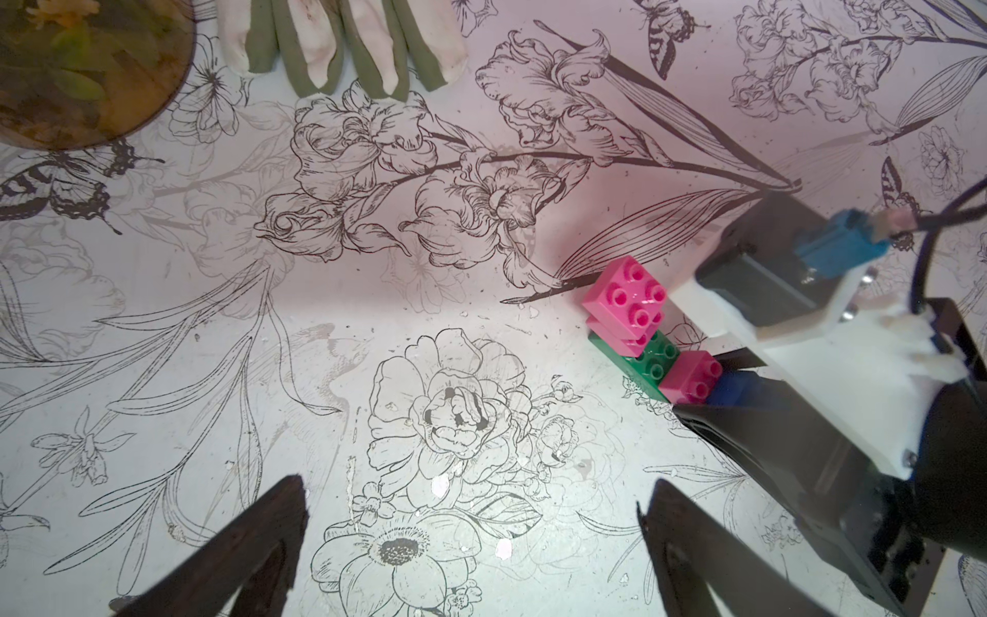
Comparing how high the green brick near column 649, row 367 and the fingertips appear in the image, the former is higher.
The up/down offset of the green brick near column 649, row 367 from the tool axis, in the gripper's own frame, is 0.047m down.
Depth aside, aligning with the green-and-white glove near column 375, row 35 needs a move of 0.063m left and 0.130m up.
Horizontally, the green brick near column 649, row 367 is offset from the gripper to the right.
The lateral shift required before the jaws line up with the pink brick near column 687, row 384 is 0.125m right.
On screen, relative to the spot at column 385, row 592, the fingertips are higher.
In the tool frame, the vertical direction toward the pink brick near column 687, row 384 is down.
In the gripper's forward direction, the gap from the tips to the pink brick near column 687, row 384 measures 0.101m.
